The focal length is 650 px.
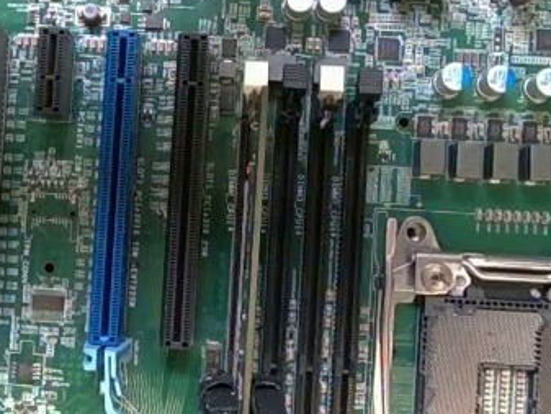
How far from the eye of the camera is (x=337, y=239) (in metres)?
0.192

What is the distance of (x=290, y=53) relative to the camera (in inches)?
7.70

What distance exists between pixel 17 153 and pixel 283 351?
9.9 cm

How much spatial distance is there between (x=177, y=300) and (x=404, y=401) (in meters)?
0.072

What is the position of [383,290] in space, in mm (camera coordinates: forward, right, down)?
(191, 31, 24)

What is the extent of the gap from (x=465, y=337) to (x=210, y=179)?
0.286 feet

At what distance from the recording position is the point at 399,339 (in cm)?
19.3

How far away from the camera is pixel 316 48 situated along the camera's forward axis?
0.196 metres

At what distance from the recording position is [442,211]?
197 mm

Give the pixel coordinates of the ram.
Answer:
(247,229)

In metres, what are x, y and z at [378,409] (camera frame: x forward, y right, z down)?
(0.190, 0.029, 0.059)

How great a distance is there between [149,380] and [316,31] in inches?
4.54

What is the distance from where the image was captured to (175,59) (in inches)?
7.59

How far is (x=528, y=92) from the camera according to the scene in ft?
0.652

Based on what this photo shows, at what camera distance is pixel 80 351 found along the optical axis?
0.186 metres

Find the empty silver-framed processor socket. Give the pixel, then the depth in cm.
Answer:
(499,378), 19.4 cm
